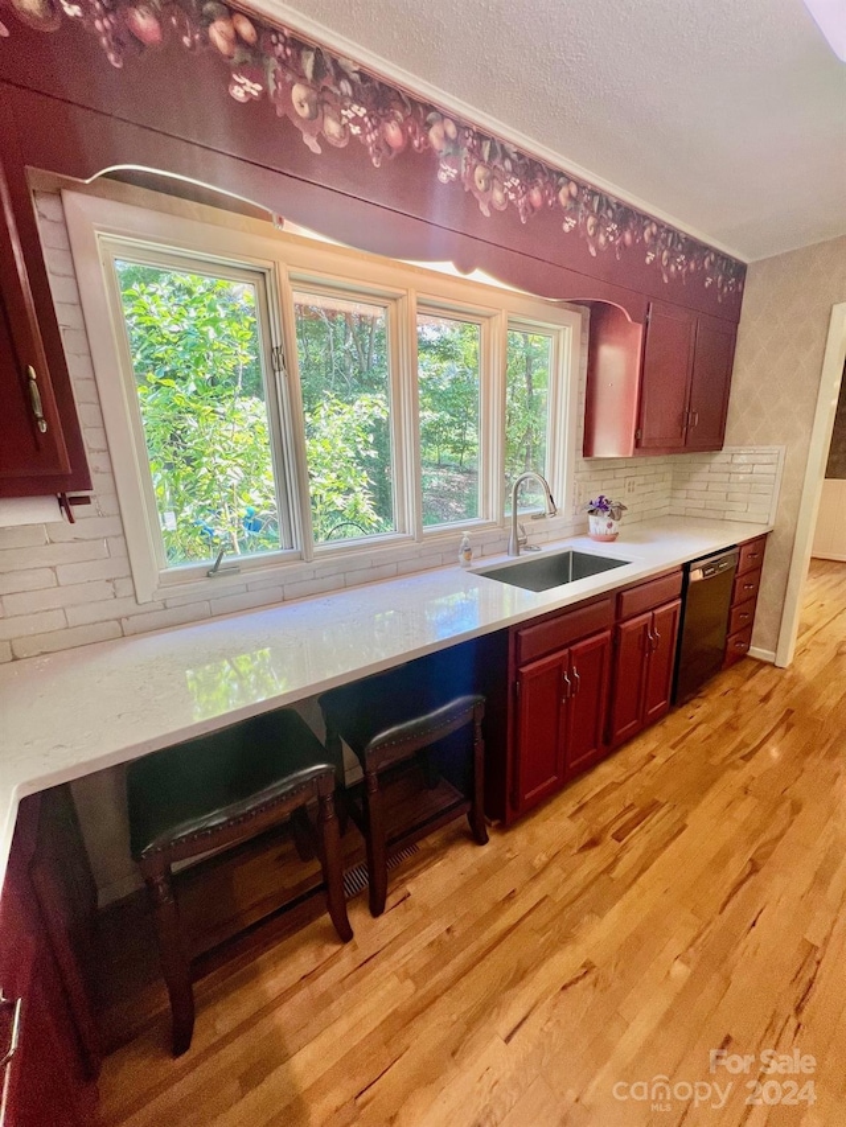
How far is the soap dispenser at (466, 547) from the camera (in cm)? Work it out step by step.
Endpoints: (465, 533), (465, 567)
True size ≈ 15.8 cm
Size in the image = 567 - 533 = 34 px
Focal length ≈ 450 px
Depth = focal length * true size / size in the image = 450 * 15.8 / 34 = 209.1 cm
